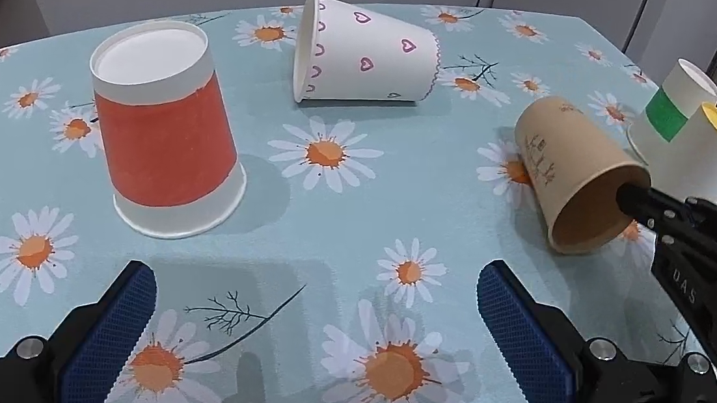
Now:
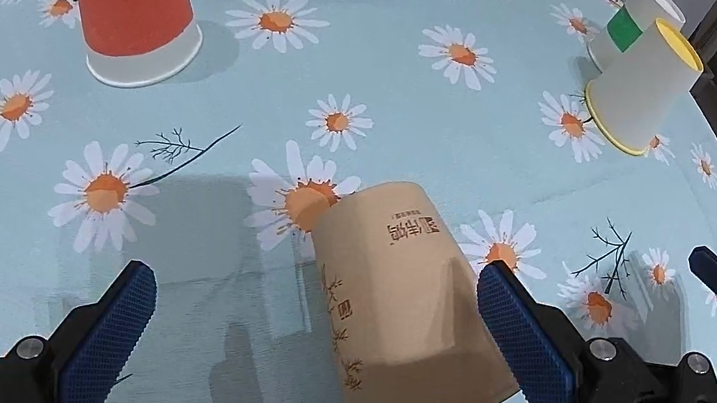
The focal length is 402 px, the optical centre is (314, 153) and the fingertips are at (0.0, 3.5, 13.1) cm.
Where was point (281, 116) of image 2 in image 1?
[348, 271]
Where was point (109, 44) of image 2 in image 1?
[144, 192]
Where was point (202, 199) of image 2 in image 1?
[271, 374]
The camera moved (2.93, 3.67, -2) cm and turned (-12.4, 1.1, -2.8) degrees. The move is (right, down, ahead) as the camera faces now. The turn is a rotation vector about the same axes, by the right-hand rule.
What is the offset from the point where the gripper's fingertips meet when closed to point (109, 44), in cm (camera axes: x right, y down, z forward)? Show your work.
In image 1: (144, 192)
Lens distortion: too large to triangulate
Depth by eye ≈ 19.5 cm
Right of the camera ≈ -11.3 cm
Down from the camera ≈ -6.0 cm
From the fingertips = (right, down, depth) − fingertips = (-11.3, -6.0, 19.5) − (0.0, 3.5, 13.1) = (-11.3, -9.5, 6.4) cm
Between the fingers? no
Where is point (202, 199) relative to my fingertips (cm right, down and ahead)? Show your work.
In image 1: (271, 374)
Lens distortion: too large to triangulate
Depth by eye ≈ 18.8 cm
Right of the camera ≈ -5.4 cm
Down from the camera ≈ 2.2 cm
From the fingertips = (right, down, depth) − fingertips = (-5.4, 2.2, 18.8) − (0.0, 3.5, 13.1) = (-5.4, -1.3, 5.7) cm
Between the fingers? no
